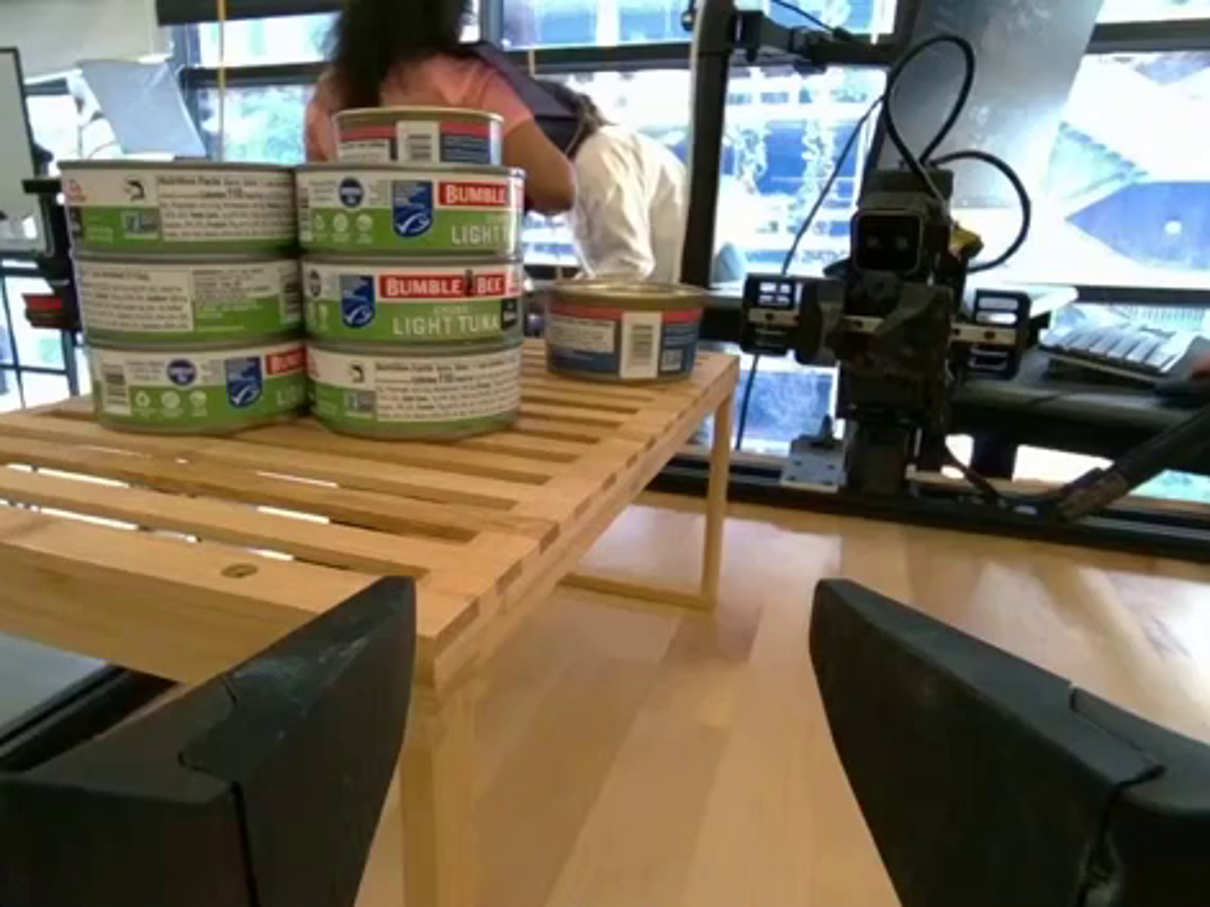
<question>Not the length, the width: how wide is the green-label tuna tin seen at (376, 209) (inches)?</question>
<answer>1.1 in</answer>
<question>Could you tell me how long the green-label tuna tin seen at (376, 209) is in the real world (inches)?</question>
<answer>3.1 in</answer>
